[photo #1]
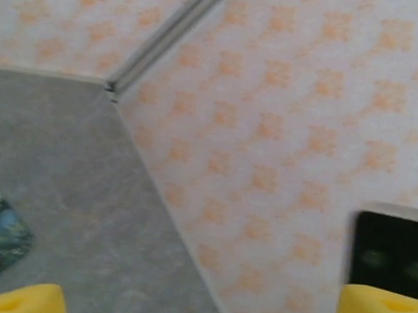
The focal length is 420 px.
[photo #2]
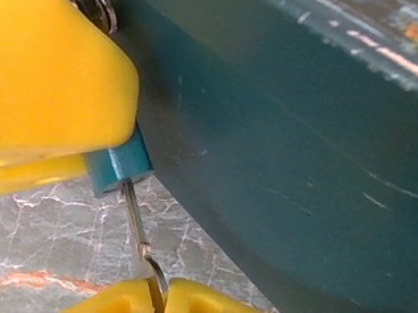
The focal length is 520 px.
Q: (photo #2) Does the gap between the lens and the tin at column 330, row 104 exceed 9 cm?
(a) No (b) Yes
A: a
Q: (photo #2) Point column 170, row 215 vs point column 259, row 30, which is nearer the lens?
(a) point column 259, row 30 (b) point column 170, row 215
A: a
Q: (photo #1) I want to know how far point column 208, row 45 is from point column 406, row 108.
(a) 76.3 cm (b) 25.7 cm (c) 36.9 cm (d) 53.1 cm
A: c
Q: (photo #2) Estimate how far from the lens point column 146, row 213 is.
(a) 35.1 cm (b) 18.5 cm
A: b
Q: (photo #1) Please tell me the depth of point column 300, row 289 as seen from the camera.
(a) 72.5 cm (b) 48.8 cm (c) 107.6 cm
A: a
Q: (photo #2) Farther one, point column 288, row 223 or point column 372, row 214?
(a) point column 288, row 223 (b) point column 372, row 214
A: a
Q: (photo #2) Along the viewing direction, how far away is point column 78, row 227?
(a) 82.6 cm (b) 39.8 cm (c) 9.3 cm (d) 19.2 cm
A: d
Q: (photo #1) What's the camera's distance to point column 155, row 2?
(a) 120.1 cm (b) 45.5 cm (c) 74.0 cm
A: c
